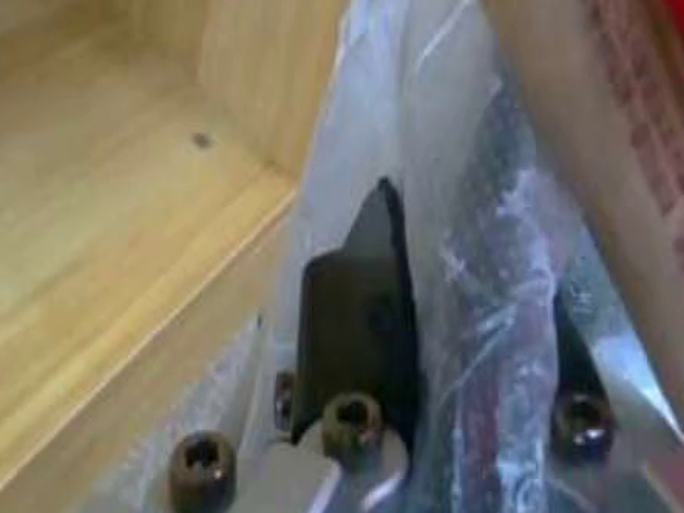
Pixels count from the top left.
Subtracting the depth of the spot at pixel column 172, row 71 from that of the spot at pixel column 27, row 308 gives -15 cm.
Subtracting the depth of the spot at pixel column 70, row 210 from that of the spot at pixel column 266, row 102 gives 7 cm.
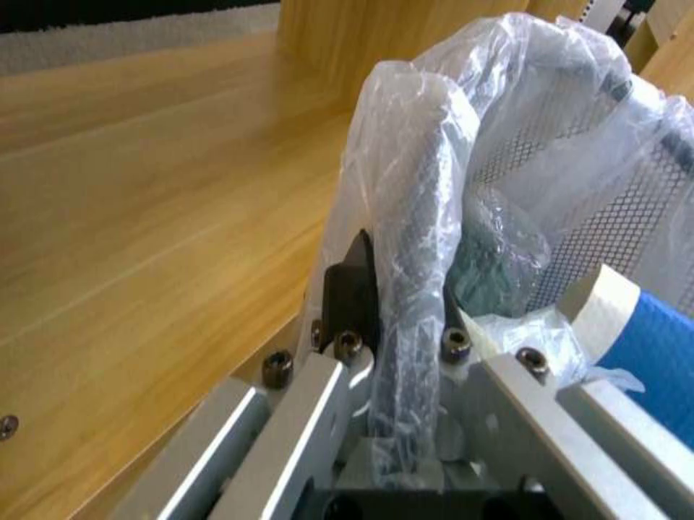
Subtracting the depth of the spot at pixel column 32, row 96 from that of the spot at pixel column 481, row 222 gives -21 cm.
